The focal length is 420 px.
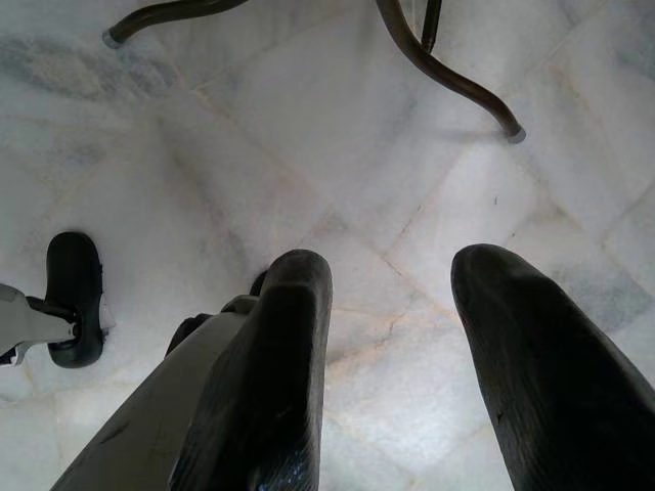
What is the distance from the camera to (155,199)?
623 mm

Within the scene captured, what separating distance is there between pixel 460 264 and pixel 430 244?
56.3 cm

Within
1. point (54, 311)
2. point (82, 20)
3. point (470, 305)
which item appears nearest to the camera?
point (470, 305)

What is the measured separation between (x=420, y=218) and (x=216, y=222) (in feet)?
1.029

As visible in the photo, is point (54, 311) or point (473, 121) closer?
point (54, 311)

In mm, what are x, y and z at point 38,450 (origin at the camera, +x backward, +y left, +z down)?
(-619, 433, 314)

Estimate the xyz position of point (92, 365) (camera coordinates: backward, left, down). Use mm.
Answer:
(-621, 355, 189)

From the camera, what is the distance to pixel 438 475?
65.4 centimetres

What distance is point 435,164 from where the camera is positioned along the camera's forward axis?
0.647 m

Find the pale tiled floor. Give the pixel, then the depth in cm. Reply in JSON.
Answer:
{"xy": [306, 165], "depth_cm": 63.5}

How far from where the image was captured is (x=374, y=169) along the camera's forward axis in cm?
64.1

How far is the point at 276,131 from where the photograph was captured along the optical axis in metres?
0.631

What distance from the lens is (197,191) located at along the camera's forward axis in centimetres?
62.6

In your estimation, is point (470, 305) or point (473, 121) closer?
point (470, 305)

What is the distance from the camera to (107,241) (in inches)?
24.44

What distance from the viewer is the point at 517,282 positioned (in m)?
0.078

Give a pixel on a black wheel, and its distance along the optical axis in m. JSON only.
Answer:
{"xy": [73, 298], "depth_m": 0.591}

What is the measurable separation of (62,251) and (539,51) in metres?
0.790

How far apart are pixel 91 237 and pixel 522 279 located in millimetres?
667
